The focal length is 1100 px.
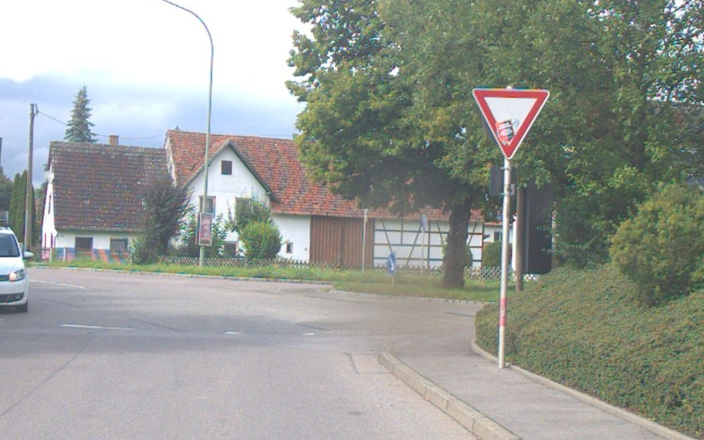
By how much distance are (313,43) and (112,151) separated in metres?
40.3

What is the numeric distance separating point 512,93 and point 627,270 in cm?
289

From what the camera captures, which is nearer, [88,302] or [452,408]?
[452,408]

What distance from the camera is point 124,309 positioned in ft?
72.8

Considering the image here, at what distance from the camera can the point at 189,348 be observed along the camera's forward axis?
1519 centimetres

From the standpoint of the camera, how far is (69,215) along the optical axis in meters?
64.1

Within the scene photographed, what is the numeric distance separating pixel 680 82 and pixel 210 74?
3271 centimetres

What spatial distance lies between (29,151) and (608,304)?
51.7 m

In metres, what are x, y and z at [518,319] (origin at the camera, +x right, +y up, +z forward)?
(1.91, -1.10, 12.87)

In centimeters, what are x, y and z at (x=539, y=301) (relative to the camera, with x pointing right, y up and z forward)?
(223, -93, 1334)

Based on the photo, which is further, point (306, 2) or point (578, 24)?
point (306, 2)

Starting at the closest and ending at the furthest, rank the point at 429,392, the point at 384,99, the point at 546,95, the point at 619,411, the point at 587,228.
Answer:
1. the point at 619,411
2. the point at 429,392
3. the point at 546,95
4. the point at 587,228
5. the point at 384,99

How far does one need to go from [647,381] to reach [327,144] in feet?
72.1

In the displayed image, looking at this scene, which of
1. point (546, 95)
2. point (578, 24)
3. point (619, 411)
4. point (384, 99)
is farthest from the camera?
point (384, 99)

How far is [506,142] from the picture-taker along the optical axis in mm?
12379

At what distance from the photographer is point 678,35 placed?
44.4ft

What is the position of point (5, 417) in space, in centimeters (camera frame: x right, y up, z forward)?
(-297, -161, 923)

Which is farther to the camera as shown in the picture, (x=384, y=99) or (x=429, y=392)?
(x=384, y=99)

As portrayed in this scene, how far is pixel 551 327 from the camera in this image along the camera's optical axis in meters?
11.5

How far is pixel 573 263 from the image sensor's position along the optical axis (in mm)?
14367

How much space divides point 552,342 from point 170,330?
829cm

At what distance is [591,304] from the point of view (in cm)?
1144

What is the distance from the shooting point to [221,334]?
683 inches
